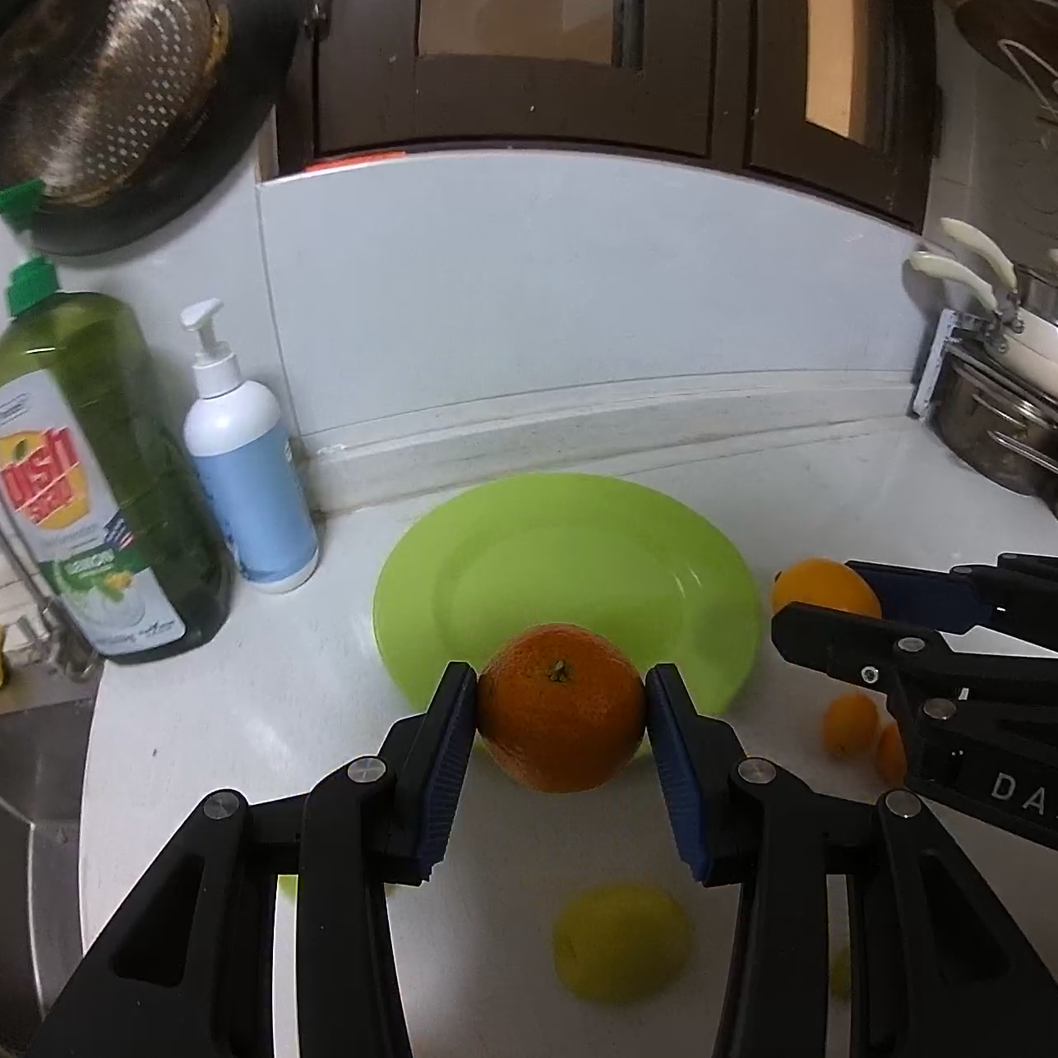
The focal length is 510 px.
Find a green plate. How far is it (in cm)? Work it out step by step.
Pixel: (614, 558)
Endpoints: (376, 589), (757, 595)
Apparent size = √((757 - 376)² + (595 - 589)²) = 381 px
Real size ≈ 22.3 cm
Depth = focal length · real size / apparent size = 510 · 22.3 / 381 = 29.9 cm
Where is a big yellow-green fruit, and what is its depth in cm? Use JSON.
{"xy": [623, 940], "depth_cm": 12.6}
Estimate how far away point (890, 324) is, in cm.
47.5
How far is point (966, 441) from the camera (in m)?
0.471
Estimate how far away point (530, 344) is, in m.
0.356
